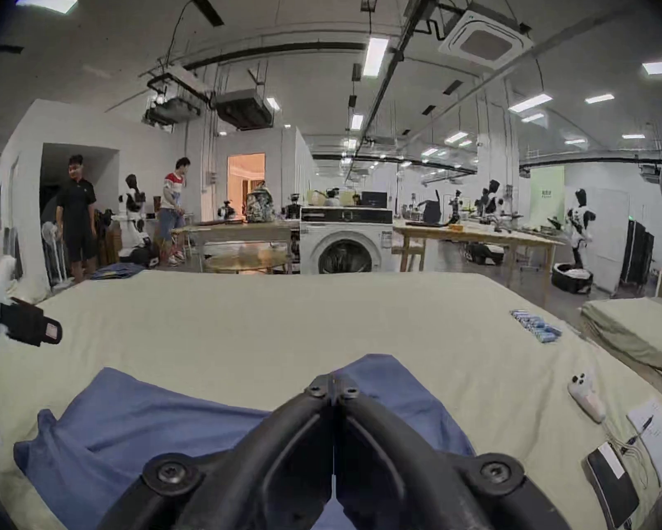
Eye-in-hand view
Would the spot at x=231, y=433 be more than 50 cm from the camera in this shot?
no
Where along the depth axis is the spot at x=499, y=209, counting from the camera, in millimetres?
3396
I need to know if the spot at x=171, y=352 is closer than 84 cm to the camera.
yes
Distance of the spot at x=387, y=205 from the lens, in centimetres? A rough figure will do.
787
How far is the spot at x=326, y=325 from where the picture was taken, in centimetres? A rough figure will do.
57
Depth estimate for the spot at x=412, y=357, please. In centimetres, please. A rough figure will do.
43
